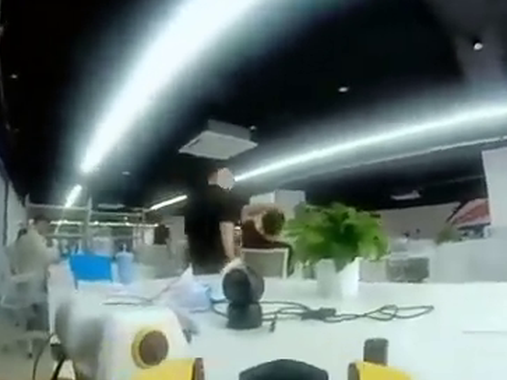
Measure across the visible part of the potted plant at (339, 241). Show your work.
True size ≈ 27.4 cm
Edges: (308, 264), (376, 216)
Size in pixels = sqrt((376 - 308)^2 + (264 - 216)^2) = 83 px
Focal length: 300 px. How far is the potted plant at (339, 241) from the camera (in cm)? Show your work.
Depth = focal length * true size / size in pixels = 300 * 27.4 / 83 = 99.0 cm
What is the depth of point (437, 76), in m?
2.637
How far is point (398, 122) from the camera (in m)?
3.674
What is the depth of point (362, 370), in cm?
9.1
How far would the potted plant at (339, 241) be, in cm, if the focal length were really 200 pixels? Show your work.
Depth = focal length * true size / size in pixels = 200 * 27.4 / 83 = 66.0 cm
